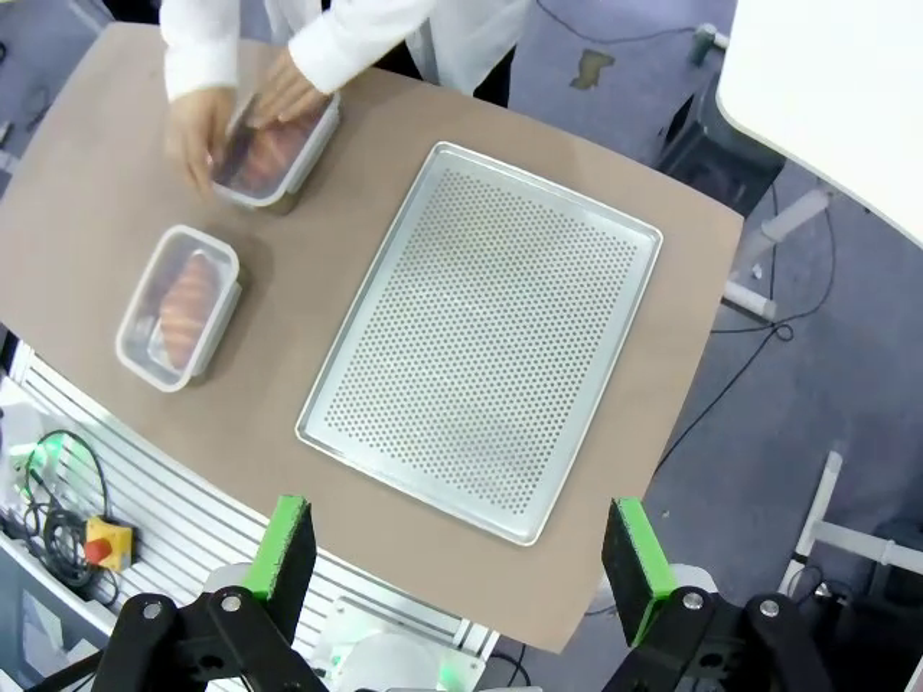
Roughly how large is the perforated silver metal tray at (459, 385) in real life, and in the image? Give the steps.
True size ~ 40.8 cm
Opposite edges: (411, 494), (553, 184)
Size in pixels = sqrt((553 - 411)**2 + (494 - 184)**2) = 341 px
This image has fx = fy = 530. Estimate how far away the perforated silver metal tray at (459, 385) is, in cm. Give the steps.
Depth = focal length * true size / size in pixels = 530 * 40.8 / 341 = 63.4 cm
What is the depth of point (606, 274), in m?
0.60
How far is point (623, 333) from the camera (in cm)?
58.4
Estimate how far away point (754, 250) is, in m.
1.09
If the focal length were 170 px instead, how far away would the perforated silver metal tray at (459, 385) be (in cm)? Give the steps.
Depth = focal length * true size / size in pixels = 170 * 40.8 / 341 = 20.3 cm
